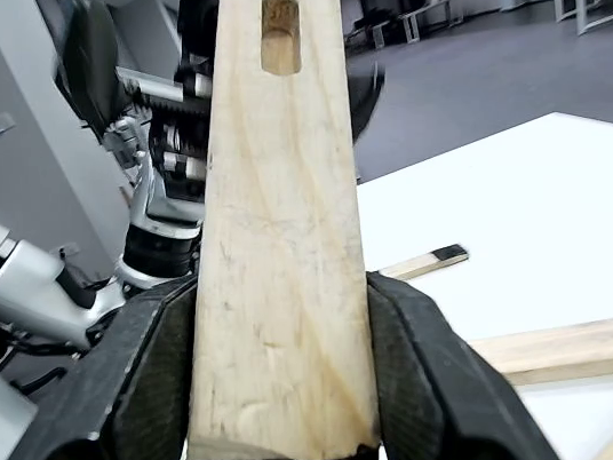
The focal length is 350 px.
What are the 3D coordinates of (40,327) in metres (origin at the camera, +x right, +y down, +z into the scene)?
(-0.246, 0.090, 0.301)

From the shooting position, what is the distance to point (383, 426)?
0.070 m

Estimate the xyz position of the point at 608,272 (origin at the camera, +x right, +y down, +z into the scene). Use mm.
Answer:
(271, 39, 326)

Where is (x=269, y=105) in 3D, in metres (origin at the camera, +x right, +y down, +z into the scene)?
(-0.011, -0.034, 0.100)

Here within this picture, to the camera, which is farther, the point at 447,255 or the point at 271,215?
the point at 447,255

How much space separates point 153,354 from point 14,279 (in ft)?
1.072

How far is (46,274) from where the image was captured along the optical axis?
30.8 centimetres

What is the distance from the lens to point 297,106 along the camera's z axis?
0.100 m

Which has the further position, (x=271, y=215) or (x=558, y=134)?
(x=558, y=134)

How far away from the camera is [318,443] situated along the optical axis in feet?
0.216

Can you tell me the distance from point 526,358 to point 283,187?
0.268 meters

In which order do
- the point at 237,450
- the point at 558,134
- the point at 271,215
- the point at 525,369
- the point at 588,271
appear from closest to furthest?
the point at 237,450, the point at 271,215, the point at 525,369, the point at 588,271, the point at 558,134

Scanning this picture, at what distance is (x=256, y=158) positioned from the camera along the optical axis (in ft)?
0.306

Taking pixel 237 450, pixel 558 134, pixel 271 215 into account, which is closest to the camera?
pixel 237 450

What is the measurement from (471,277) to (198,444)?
14.92 inches

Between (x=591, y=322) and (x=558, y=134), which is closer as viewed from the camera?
(x=591, y=322)

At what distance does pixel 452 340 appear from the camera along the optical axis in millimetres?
62

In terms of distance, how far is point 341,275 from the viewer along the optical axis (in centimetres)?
8.1

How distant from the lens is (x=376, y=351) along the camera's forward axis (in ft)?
0.244

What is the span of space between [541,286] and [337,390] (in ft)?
1.129

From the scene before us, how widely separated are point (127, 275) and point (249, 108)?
0.263 metres

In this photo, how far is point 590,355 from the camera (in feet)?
0.803
